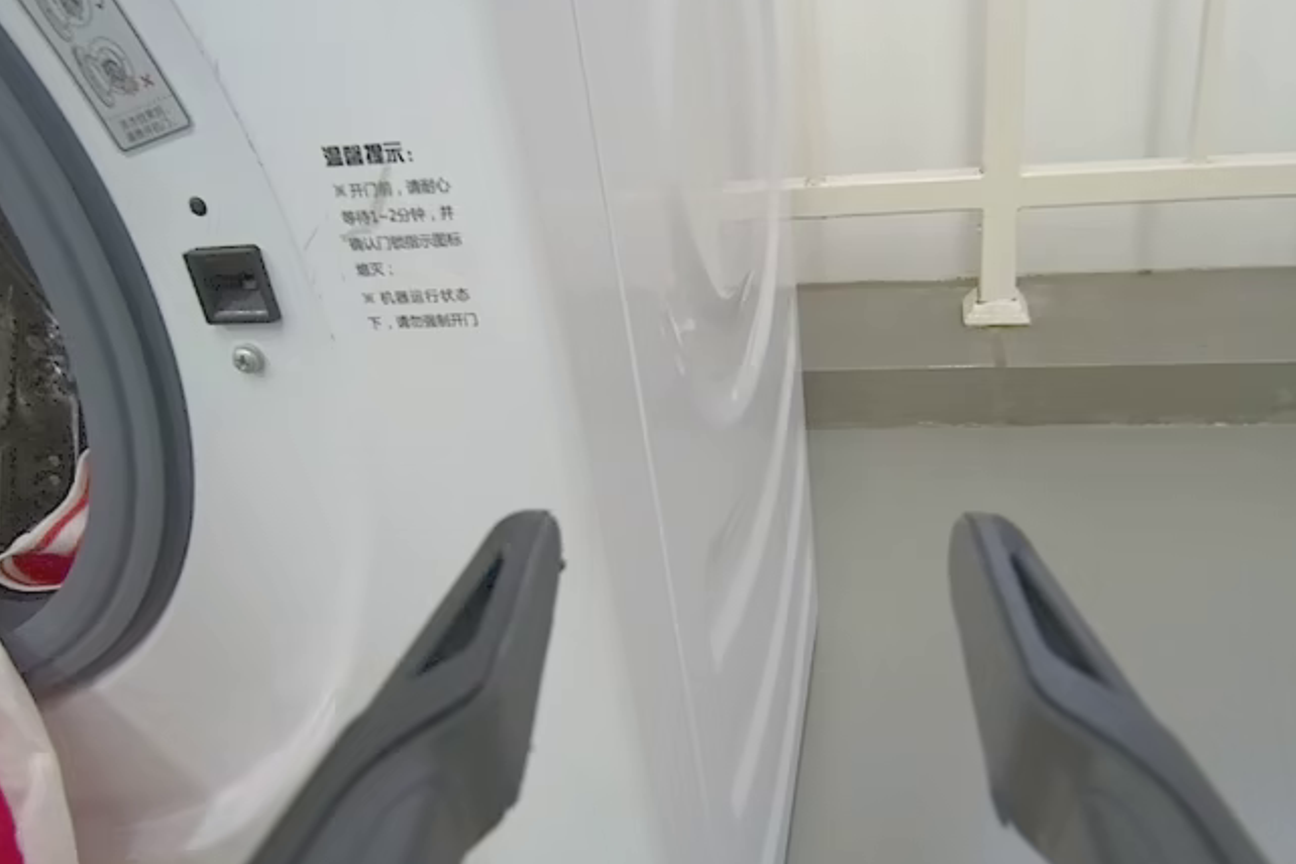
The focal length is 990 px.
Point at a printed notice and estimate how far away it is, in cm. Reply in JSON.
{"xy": [404, 257], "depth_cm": 24.3}
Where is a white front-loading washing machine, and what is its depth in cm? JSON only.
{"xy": [108, 55], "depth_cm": 25.0}
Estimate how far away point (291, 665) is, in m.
0.349
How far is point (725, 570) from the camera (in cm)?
45.3
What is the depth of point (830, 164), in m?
1.215
